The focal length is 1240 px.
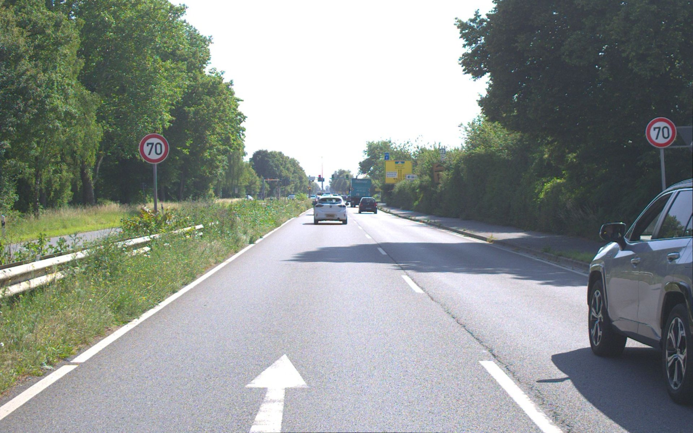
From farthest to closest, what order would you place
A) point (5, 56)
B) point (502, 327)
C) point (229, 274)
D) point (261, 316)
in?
1. point (5, 56)
2. point (229, 274)
3. point (261, 316)
4. point (502, 327)

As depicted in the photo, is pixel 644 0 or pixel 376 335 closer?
pixel 376 335

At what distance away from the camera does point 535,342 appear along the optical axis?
1303cm

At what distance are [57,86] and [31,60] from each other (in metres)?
3.31

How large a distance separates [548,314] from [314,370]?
593cm

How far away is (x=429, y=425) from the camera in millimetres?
8384

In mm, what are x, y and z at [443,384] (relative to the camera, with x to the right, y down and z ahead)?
(808, 1397, 10074)

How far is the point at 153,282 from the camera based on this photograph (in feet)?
55.0

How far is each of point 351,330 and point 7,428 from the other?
20.5 feet

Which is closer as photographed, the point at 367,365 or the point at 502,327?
the point at 367,365

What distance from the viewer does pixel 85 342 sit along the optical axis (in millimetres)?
11841

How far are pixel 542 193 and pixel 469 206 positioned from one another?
27418 mm

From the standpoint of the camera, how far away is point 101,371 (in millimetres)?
10826

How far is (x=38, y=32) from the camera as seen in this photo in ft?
185

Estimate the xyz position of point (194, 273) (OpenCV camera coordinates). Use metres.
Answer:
(-2.47, 1.01, 20.44)

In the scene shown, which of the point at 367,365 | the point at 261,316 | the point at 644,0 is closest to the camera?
the point at 367,365

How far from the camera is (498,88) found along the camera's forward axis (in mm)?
42805

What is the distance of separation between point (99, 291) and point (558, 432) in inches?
293

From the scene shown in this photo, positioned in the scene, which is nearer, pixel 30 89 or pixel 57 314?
pixel 57 314

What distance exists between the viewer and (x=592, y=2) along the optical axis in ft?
111

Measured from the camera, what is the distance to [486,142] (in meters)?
66.5

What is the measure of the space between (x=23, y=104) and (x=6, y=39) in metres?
3.01

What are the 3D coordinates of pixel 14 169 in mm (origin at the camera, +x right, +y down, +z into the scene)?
(-14903, -1925, 55970)
